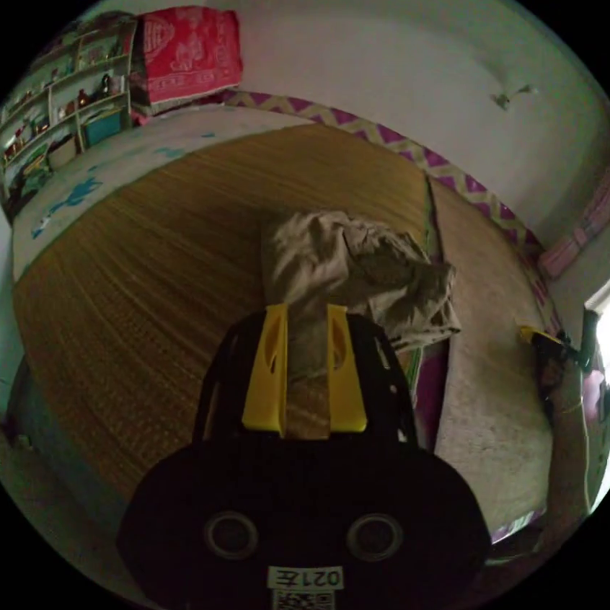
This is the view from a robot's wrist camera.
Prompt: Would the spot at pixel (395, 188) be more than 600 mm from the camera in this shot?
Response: yes

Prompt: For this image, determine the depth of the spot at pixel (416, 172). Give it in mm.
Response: Around 1056 mm.

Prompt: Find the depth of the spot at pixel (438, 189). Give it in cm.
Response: Its depth is about 102.0 cm.

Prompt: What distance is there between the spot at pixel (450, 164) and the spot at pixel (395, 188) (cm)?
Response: I get 100.2 cm.

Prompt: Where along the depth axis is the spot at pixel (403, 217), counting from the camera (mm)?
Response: It's roughly 627 mm from the lens.

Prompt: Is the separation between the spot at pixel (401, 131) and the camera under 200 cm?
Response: yes

